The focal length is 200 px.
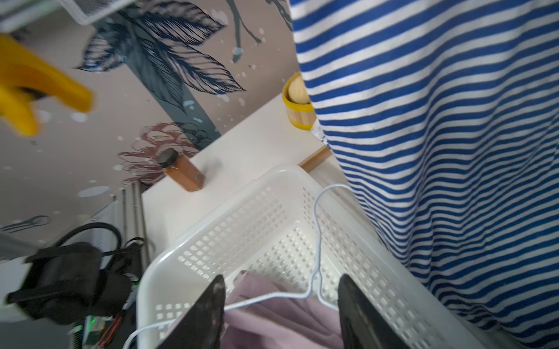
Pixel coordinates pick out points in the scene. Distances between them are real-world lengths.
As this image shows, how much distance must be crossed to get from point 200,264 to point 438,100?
33.4 centimetres

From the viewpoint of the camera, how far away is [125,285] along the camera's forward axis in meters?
0.35

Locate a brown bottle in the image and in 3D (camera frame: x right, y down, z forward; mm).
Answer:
[181,172], at (-218, 0, 430)

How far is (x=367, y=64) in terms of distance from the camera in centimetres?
10.1

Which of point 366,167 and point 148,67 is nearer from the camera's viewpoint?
point 366,167

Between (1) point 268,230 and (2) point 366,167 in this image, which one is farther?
(1) point 268,230

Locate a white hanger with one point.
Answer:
(318, 256)

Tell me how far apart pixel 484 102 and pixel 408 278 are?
142mm

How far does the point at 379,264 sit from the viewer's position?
0.20 meters

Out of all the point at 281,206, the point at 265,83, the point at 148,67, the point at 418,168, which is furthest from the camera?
the point at 265,83

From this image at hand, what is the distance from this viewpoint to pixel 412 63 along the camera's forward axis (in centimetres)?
9.9

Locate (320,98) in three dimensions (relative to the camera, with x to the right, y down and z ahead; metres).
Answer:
(0.025, -0.042, 0.118)

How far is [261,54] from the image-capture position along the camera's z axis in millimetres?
593

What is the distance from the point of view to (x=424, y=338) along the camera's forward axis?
7.12 inches

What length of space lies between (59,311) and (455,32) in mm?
491

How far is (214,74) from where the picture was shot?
553 millimetres

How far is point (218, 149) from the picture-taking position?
1.803ft

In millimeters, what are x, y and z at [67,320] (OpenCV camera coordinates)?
(-305, 198, 281)

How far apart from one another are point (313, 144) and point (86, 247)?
0.44 meters
